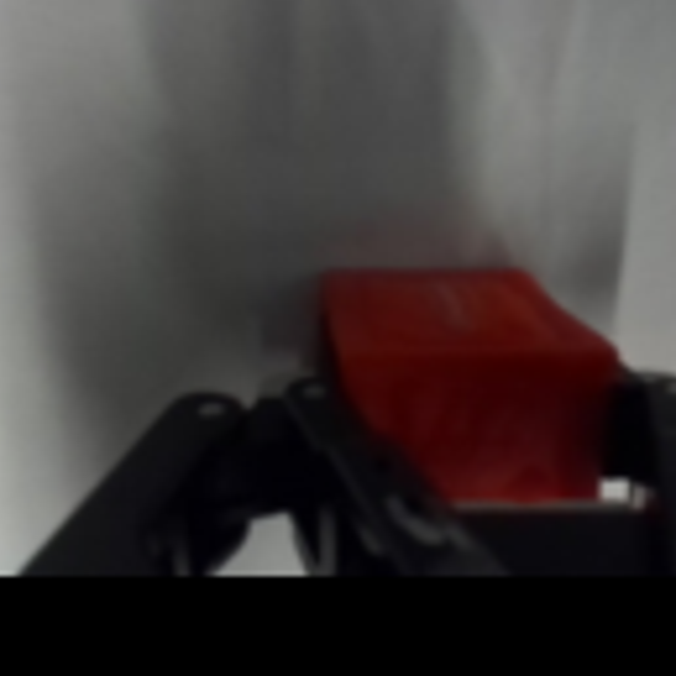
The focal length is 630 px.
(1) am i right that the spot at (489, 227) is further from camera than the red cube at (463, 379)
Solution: Yes
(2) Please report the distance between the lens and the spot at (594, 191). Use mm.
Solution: 161
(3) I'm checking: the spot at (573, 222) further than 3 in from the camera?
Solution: Yes
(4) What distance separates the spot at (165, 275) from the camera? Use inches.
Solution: 6.2
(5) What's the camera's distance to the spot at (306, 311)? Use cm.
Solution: 16.6
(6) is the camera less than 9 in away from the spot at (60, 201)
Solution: Yes
